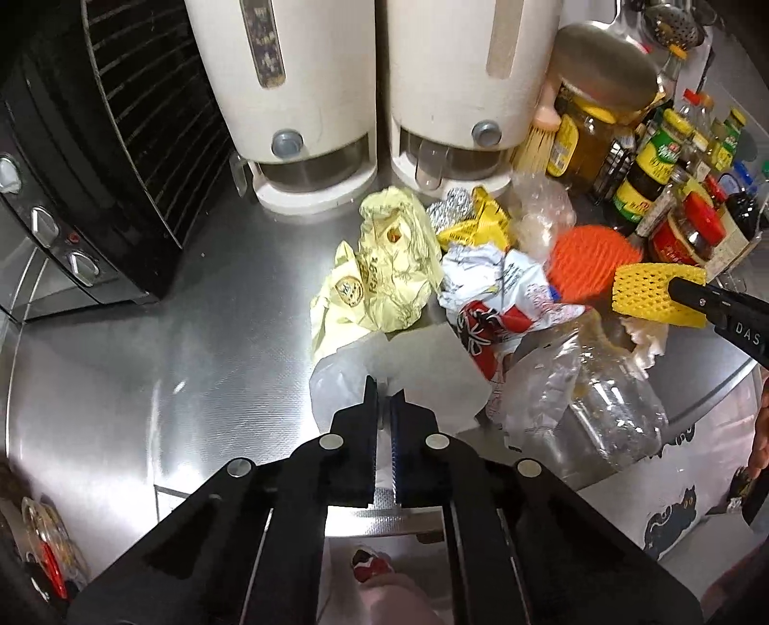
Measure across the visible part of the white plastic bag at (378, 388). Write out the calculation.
Actual size ~ 8.6 cm
Opposite edges: (310, 398), (481, 374)
Size in the image = sqrt((481 - 310)**2 + (398 - 374)**2) = 173 px
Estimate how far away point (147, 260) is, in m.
0.22
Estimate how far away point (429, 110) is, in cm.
21.8
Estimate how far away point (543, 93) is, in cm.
23.4
